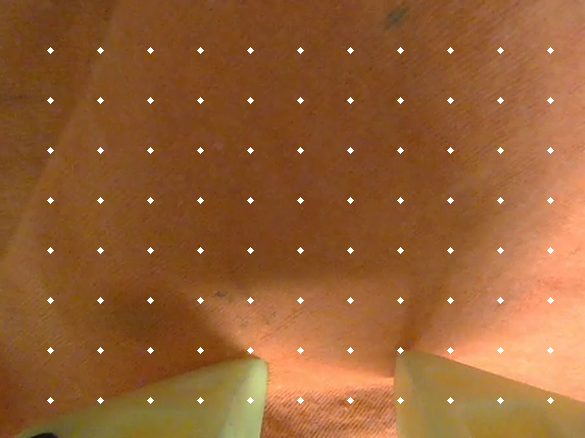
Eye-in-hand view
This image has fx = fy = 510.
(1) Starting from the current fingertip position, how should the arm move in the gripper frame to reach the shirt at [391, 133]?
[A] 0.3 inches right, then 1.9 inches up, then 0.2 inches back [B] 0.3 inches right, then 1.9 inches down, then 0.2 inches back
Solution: A
